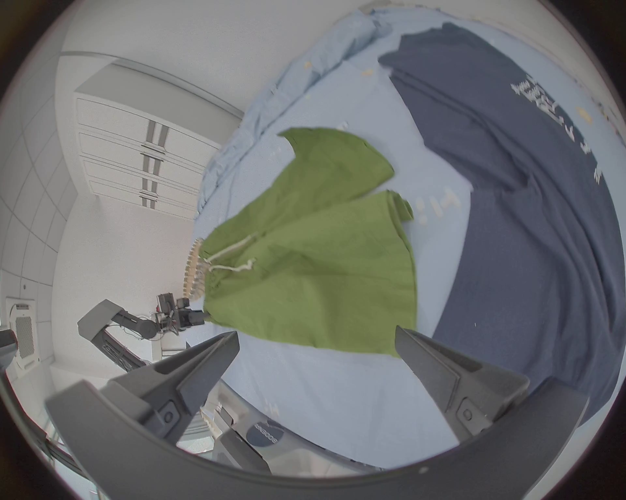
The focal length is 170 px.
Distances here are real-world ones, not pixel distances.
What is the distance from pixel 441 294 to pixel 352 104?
376mm

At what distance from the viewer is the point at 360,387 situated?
0.552 ft

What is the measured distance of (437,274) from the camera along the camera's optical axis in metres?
0.146

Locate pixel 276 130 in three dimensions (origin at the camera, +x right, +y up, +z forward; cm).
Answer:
(-12.0, 41.0, 49.7)

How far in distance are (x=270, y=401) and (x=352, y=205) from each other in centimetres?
38.2

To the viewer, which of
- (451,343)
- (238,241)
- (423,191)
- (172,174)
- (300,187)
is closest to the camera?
(451,343)

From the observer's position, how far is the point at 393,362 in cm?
15.3

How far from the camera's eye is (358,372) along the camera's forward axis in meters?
0.176

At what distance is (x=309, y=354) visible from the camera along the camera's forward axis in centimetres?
23.0

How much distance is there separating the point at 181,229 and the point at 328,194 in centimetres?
313.3

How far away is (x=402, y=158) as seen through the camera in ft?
0.637

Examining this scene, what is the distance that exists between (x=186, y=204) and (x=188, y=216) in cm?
35.3

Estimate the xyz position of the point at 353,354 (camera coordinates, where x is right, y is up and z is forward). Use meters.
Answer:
(0.052, -0.131, 0.186)

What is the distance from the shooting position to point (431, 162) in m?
0.166

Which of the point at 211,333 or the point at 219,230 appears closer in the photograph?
the point at 219,230

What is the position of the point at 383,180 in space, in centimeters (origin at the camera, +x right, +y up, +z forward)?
(9.5, 9.3, 20.4)

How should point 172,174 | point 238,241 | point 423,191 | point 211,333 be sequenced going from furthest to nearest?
point 172,174 > point 211,333 > point 238,241 > point 423,191

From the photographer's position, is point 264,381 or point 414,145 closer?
point 414,145

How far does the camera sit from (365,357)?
175 mm

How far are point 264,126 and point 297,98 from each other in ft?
0.555

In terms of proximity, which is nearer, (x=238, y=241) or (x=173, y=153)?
(x=238, y=241)

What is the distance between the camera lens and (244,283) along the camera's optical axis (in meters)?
0.332

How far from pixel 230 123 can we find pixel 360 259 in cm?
178.5
